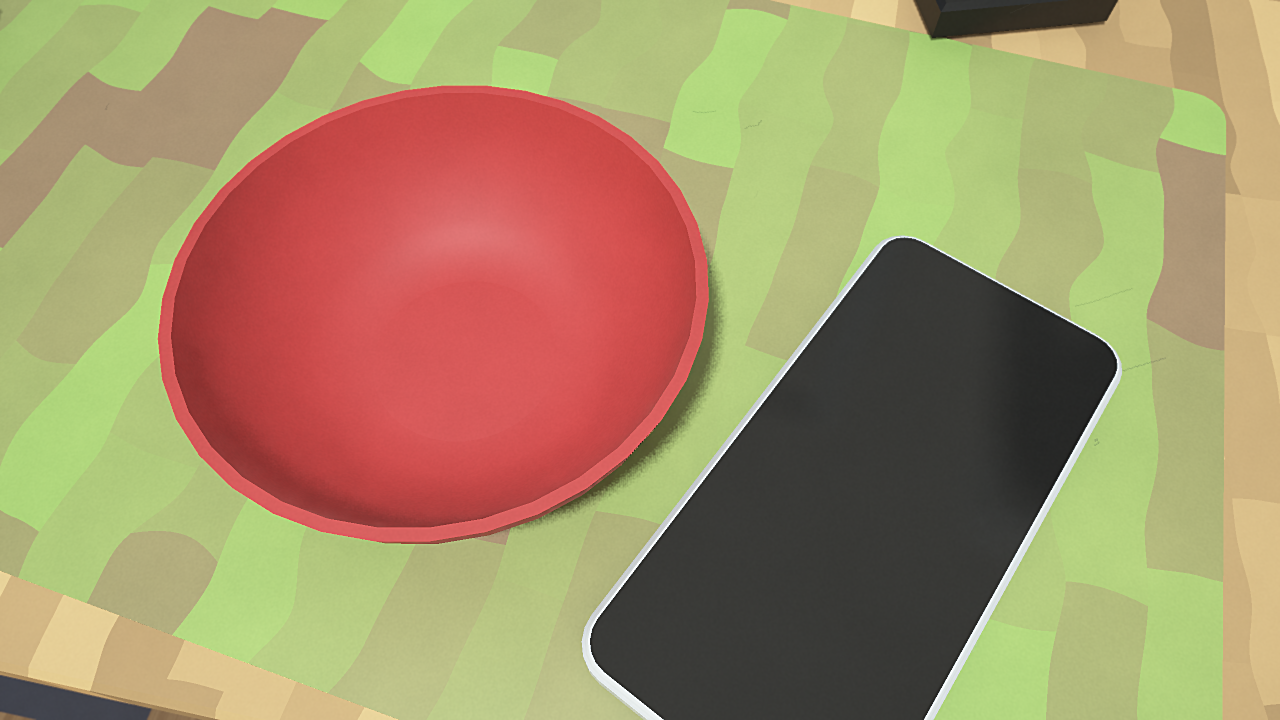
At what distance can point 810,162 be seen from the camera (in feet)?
0.947

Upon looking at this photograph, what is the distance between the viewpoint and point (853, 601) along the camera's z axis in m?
0.210

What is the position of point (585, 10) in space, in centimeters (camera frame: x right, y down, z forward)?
(-2.0, -12.9, 32.5)

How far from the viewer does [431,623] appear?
0.707ft

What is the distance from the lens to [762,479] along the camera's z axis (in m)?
0.225

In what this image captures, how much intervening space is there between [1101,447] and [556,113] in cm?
17.5

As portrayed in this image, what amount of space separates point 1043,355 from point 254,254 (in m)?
0.218

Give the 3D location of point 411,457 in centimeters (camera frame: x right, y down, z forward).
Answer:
(-6.0, 2.6, 23.2)

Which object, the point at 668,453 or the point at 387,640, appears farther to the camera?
the point at 668,453

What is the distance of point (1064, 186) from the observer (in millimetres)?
284

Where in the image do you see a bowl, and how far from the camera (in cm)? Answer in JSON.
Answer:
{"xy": [433, 314], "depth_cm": 25.5}

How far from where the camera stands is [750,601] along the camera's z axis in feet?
0.689

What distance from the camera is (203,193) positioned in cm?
28.2

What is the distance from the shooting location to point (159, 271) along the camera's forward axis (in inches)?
10.52

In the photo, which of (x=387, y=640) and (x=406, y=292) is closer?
(x=387, y=640)

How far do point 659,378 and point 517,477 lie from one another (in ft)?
0.146

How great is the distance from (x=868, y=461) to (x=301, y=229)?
16.8cm

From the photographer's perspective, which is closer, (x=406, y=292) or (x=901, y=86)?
(x=406, y=292)
